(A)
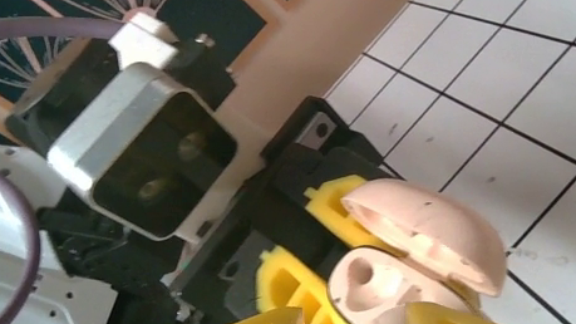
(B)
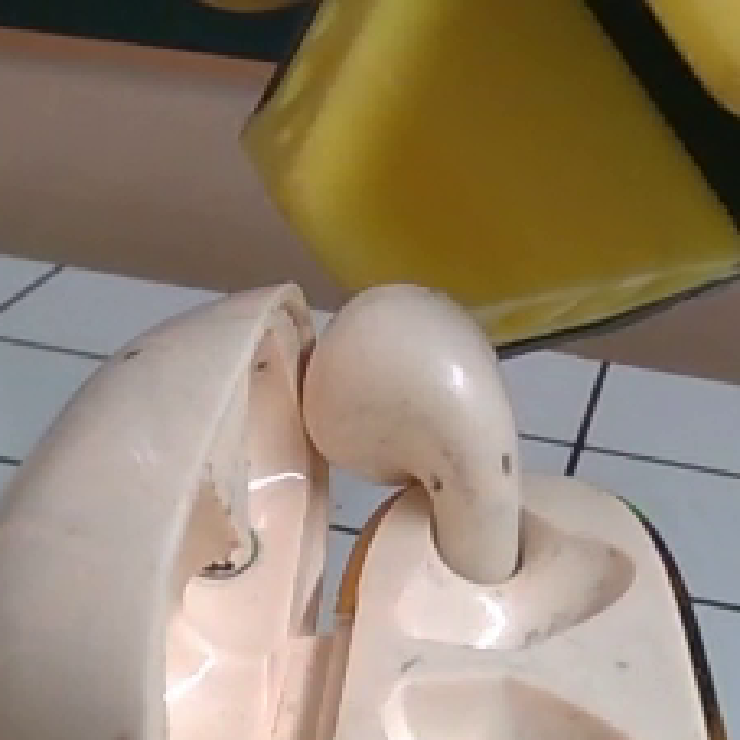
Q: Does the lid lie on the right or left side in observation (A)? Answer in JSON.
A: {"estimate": "right"}
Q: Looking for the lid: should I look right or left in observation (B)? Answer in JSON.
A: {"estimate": "left"}
